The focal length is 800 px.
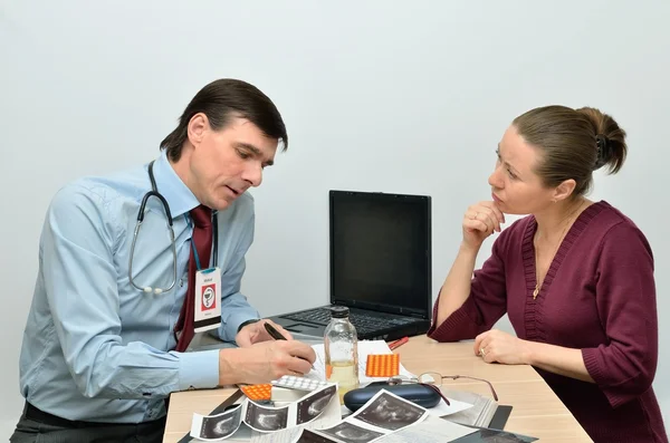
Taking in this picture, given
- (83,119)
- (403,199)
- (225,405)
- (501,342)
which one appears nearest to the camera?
(225,405)

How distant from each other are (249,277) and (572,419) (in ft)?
5.09

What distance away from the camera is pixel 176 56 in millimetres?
2654

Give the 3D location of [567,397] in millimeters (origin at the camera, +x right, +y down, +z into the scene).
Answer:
(562, 426, 1930)

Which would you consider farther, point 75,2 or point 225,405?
point 75,2

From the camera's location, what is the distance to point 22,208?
264 cm

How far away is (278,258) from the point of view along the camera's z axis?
2.80 m

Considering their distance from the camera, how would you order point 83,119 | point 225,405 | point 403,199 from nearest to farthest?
point 225,405
point 403,199
point 83,119

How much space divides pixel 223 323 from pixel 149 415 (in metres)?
0.34

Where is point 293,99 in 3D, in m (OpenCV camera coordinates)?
(-0.14, -0.41, 2.72)

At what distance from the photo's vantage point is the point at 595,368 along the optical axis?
175 cm

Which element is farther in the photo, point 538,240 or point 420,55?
point 420,55

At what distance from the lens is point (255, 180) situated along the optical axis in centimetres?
191

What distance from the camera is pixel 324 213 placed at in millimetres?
2789

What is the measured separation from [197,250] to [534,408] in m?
0.87

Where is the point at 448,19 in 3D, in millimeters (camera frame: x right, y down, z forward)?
(382, -681, 2695)

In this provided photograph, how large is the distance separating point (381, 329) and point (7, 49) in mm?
1532

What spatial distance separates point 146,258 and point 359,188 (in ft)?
3.54

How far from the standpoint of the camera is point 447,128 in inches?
108

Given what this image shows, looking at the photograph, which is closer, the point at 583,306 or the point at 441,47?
the point at 583,306

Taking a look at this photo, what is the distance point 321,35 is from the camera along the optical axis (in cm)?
269

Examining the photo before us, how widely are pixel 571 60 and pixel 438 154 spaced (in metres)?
0.54

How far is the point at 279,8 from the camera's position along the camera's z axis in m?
2.67
